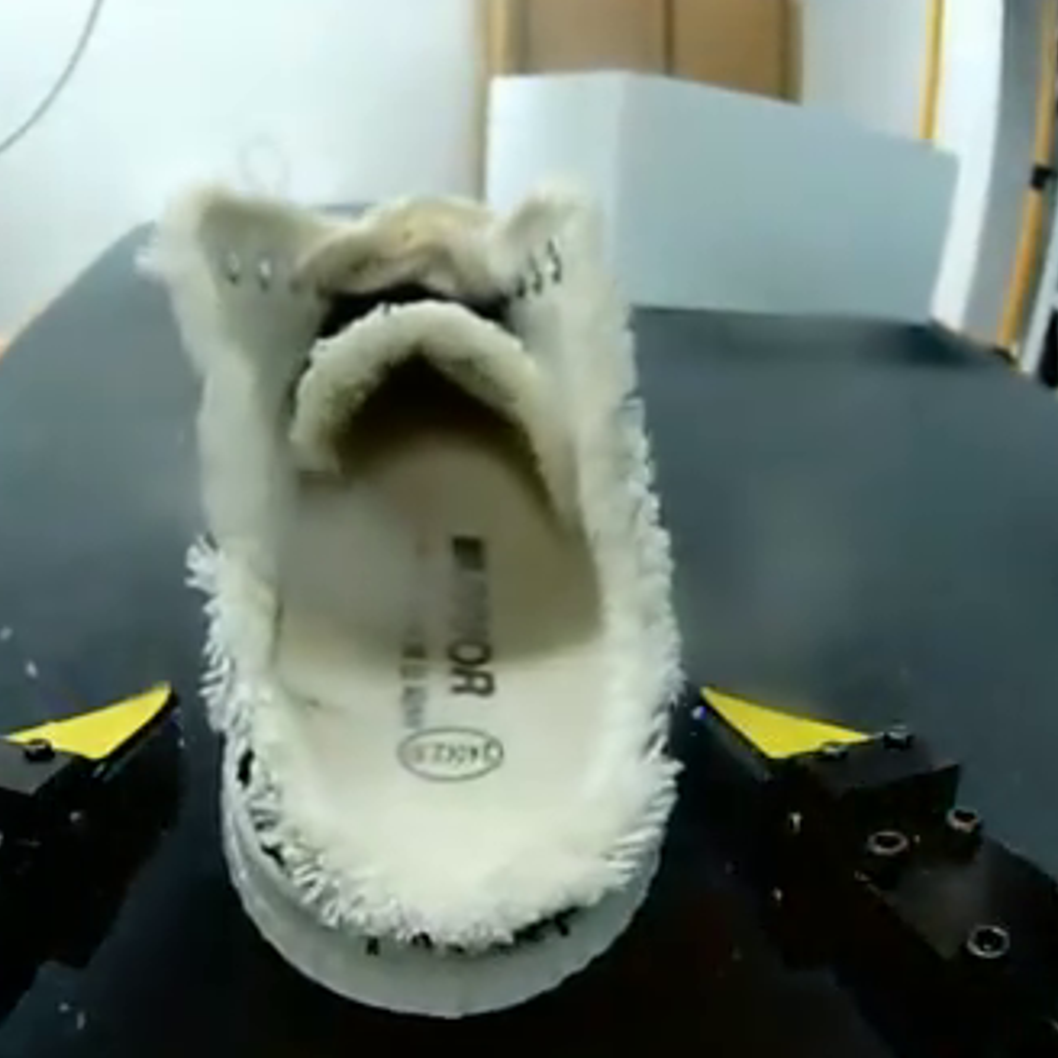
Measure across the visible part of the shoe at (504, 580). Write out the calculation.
True size ≈ 7.2 cm
Endpoints: (205, 614), (673, 561)
Size in the image = √((673 - 205)² + (614 - 561)²) = 471 px
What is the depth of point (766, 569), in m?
0.19
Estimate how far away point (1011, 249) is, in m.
1.48
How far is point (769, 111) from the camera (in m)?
0.34
